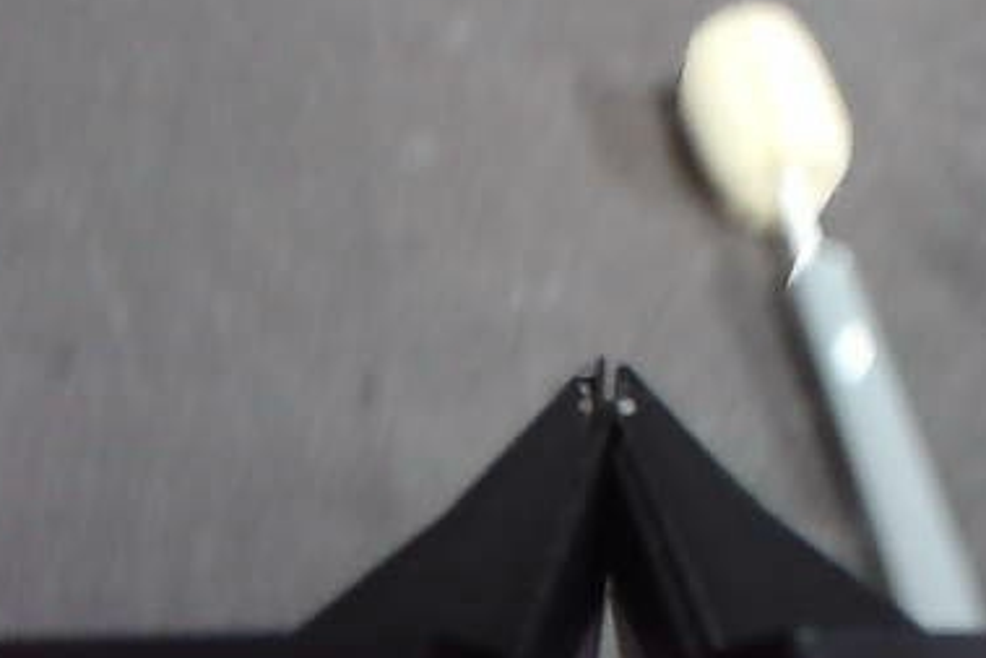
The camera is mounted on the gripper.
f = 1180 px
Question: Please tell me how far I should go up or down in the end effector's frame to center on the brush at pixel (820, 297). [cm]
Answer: It's 9cm down in the gripper's frame.

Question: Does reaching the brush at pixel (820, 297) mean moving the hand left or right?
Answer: I'd say right.

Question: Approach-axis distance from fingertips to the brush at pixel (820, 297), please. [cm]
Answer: Around 21cm to go.

